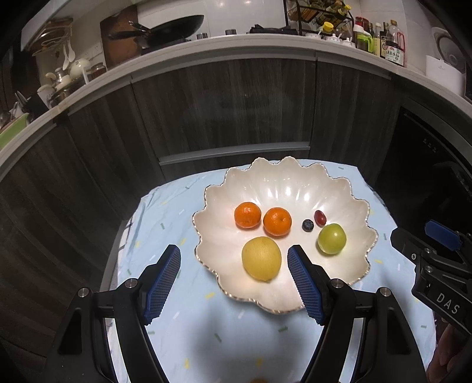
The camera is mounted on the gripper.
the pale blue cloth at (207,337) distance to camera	19.4 cm.
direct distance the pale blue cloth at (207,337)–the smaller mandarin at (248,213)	20.0 cm.
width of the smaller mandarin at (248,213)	4.4 cm.
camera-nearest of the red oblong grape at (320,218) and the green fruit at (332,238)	The green fruit.
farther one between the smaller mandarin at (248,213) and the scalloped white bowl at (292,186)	The scalloped white bowl.
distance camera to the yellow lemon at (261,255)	22.2 cm.
